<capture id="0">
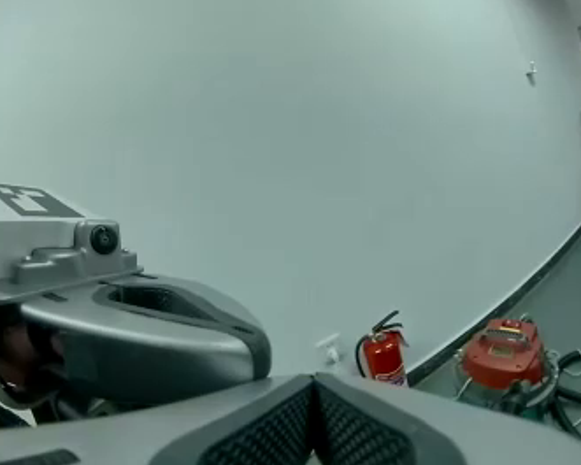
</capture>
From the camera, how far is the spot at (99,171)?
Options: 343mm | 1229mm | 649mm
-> 649mm
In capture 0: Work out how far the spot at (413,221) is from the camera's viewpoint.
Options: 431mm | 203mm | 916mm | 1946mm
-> 916mm
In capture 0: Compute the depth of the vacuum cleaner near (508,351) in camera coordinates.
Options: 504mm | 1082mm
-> 504mm
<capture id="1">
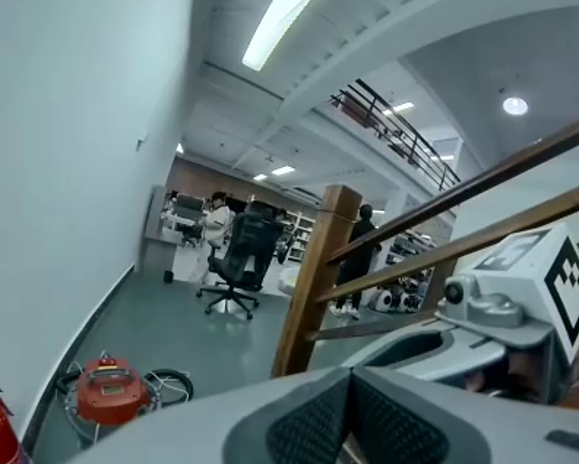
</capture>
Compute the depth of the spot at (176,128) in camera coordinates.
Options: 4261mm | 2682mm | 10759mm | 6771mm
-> 2682mm
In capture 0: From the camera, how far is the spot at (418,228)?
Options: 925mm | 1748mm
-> 925mm
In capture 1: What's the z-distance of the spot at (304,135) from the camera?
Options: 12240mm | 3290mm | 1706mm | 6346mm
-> 3290mm
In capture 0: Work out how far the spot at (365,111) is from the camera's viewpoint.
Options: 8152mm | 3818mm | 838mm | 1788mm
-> 838mm
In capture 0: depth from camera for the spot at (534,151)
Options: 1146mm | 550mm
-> 1146mm
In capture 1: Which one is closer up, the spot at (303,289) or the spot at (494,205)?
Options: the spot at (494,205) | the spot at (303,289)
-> the spot at (303,289)
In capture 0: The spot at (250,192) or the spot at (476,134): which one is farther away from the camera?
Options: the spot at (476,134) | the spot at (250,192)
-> the spot at (476,134)
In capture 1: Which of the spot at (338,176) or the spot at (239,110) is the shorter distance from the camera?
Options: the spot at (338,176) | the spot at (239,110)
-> the spot at (239,110)
